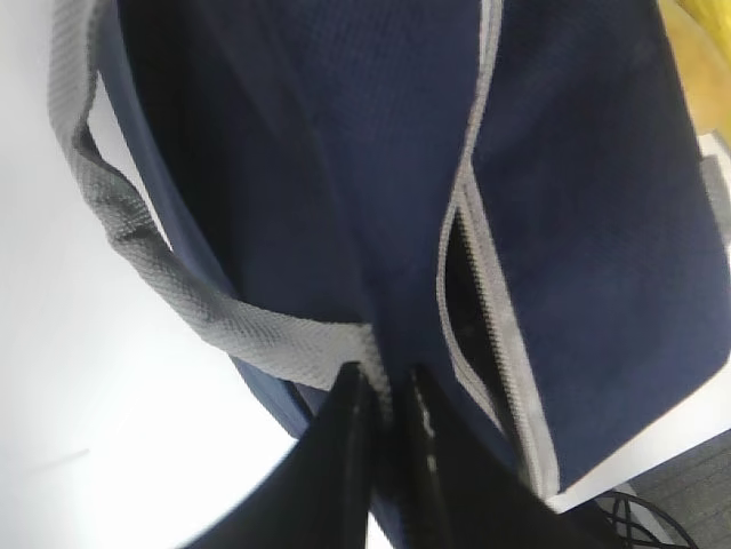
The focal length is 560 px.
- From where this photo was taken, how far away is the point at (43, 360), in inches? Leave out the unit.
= 11.2
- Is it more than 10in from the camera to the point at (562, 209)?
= Nope
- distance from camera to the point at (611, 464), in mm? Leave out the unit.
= 355
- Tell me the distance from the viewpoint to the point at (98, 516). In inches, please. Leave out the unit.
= 11.7
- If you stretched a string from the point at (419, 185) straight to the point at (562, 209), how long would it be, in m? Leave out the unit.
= 0.043
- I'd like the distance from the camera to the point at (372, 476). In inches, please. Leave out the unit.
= 4.0
